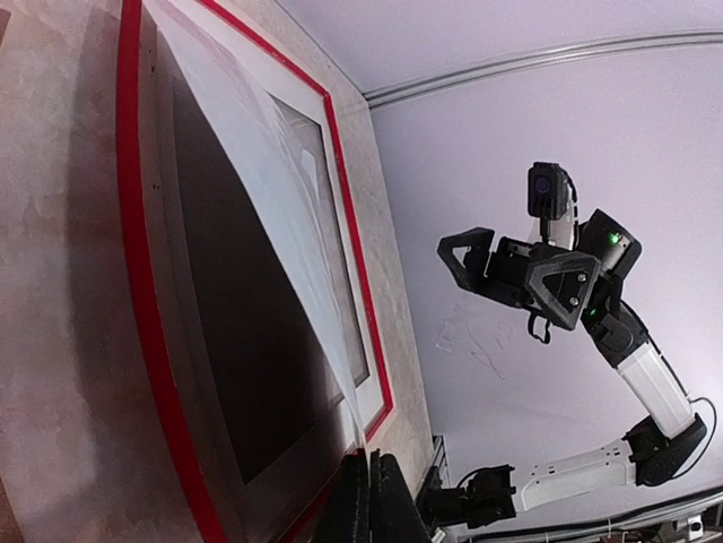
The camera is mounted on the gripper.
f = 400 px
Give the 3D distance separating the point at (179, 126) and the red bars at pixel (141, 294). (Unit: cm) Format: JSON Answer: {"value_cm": 10.9}
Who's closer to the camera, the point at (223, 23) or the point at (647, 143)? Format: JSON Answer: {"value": "point at (223, 23)"}
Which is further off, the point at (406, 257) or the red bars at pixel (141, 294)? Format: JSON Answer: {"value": "point at (406, 257)"}
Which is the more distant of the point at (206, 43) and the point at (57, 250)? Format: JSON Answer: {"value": "point at (206, 43)"}
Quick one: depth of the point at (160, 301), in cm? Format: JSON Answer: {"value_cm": 18.4}
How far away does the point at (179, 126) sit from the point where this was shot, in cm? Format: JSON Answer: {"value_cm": 21.9}
